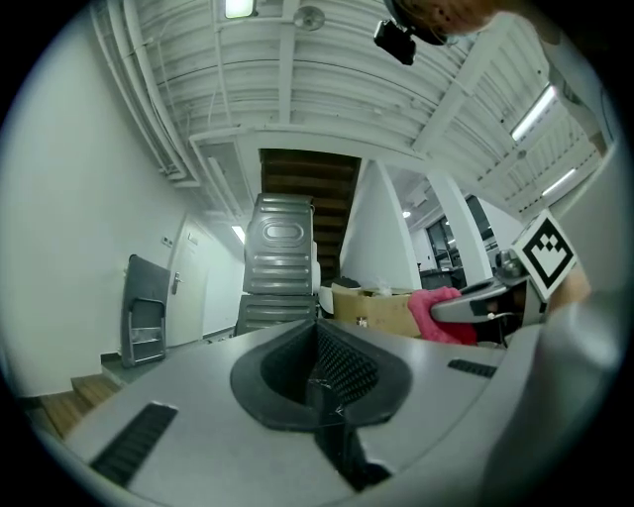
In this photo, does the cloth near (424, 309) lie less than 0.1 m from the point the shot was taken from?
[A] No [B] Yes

A

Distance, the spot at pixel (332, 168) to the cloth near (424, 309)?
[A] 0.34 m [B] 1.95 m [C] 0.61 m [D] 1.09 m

B

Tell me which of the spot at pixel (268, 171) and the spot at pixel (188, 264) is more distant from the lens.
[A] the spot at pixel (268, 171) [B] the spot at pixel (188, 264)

B

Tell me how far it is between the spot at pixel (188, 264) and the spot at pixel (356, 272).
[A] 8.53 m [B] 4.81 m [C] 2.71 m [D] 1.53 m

C

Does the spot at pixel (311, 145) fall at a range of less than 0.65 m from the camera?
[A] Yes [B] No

B

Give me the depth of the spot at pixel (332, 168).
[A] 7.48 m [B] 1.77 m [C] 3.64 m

B

